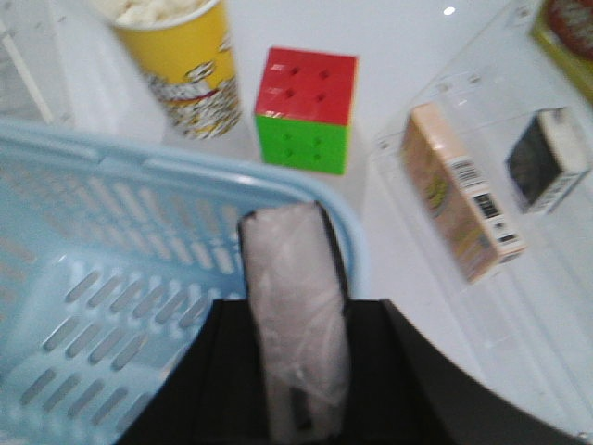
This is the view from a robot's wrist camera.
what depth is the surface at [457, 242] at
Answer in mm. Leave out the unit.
413
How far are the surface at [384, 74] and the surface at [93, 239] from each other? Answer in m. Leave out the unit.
0.369
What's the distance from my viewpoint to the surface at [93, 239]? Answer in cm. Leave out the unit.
41.8
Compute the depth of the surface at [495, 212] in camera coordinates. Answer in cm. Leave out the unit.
36.7
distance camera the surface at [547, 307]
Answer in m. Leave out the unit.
0.421
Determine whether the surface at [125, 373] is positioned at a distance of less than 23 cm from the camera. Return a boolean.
false
